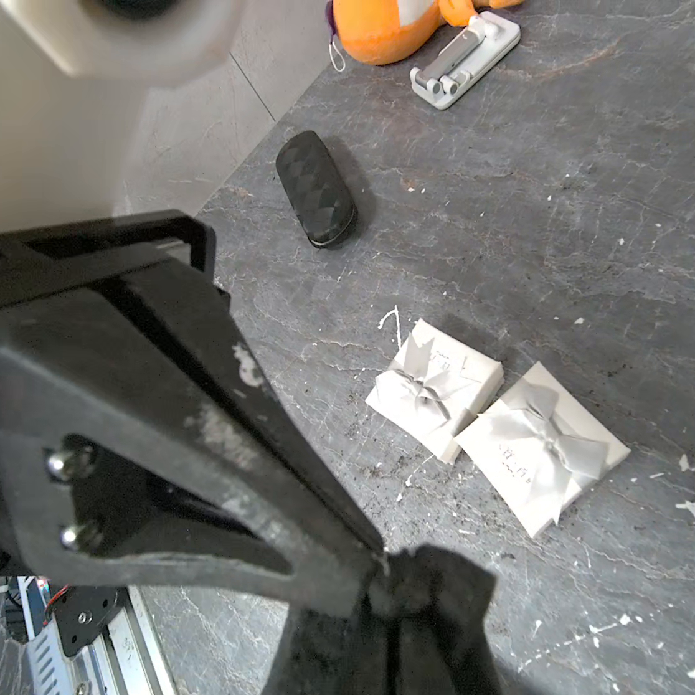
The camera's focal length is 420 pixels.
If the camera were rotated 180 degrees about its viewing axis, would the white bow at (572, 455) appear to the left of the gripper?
Yes
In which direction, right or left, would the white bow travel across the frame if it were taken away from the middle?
Right
